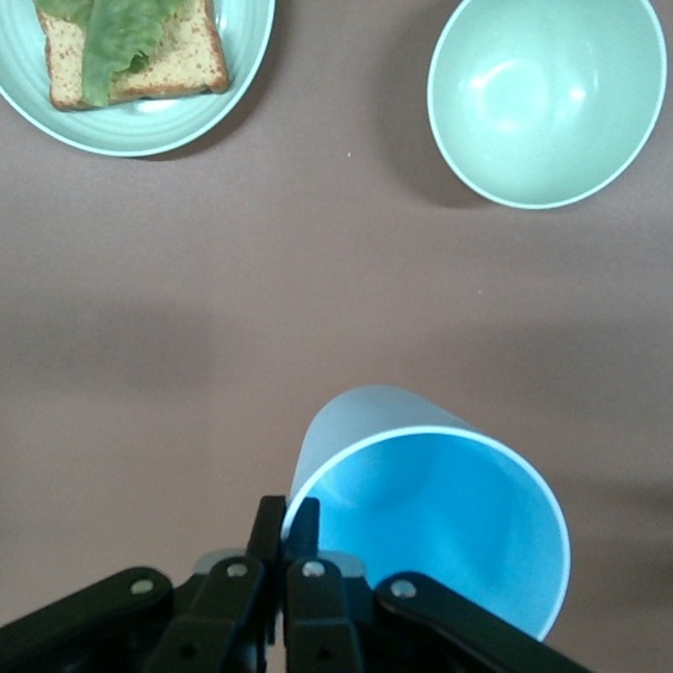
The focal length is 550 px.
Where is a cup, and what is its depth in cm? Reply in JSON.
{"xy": [422, 494], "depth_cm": 22.1}
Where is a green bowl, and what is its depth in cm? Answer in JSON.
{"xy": [547, 87], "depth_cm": 35.0}
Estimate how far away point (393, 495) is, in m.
0.23
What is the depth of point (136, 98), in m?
0.36
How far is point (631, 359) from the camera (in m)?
0.41
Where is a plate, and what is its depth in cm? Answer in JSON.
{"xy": [2, 28], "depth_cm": 34.6}
